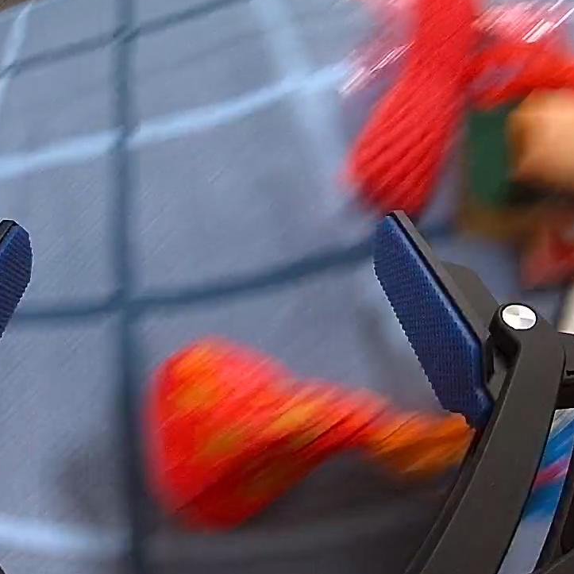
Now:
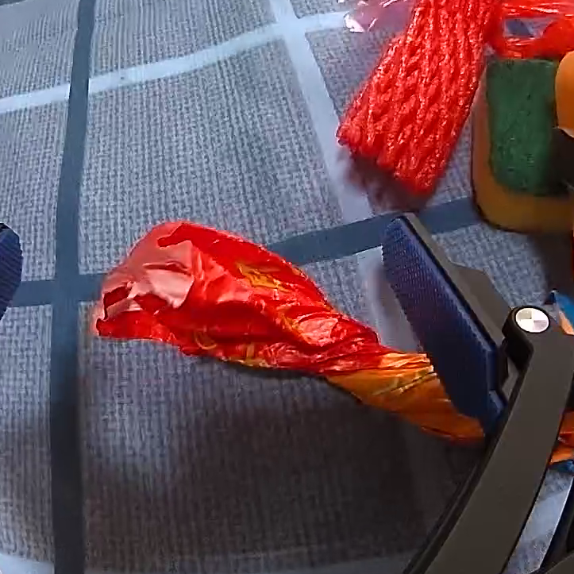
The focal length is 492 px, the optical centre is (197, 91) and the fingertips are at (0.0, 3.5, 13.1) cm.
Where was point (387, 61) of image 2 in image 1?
[382, 111]
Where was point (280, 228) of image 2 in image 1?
[294, 255]
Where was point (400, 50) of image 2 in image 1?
[393, 102]
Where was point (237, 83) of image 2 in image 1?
[257, 133]
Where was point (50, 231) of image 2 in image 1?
[101, 267]
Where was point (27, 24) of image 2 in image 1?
[68, 78]
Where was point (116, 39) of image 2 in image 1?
[151, 93]
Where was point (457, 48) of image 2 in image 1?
[440, 97]
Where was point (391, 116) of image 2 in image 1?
[383, 158]
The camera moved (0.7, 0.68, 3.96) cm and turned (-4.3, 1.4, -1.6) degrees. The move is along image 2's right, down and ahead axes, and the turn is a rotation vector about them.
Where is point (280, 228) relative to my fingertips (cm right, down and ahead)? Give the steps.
In image 1: (294, 255)
Lens distortion: too large to triangulate
Estimated depth ≈ 15.7 cm
Right of the camera = (x - centre x) × depth / focal length = (280 - 197) × 15.7 / 492 = 2.6 cm
Down from the camera = (y - centre y) × depth / focal length = (228 - 91) × 15.7 / 492 = 4.4 cm
From the fingertips = (right, down, depth) - fingertips = (2.6, 4.4, 15.7) - (0.0, 3.5, 13.1) = (2.6, 0.9, 2.6) cm
Between the fingers? no
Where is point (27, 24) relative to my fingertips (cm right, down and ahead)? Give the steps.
In image 1: (68, 78)
Lens distortion: too large to triangulate
Estimated depth ≈ 29.1 cm
Right of the camera ≈ -10.6 cm
Down from the camera ≈ -4.2 cm
From the fingertips = (right, down, depth) - fingertips = (-10.6, -4.2, 29.1) - (0.0, 3.5, 13.1) = (-10.6, -7.7, 16.0) cm
Between the fingers? no
